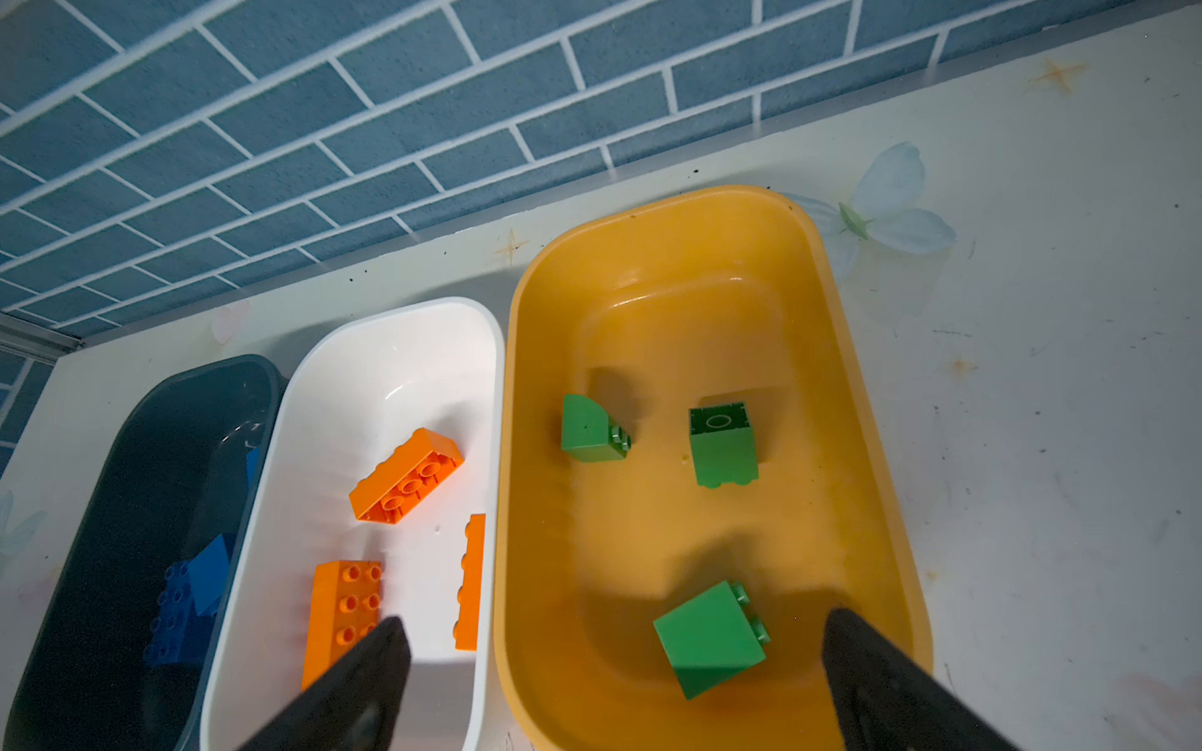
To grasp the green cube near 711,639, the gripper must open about four centimetres.
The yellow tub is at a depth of twenty-eight centimetres.
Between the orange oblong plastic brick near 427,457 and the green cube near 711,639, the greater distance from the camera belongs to the orange oblong plastic brick.
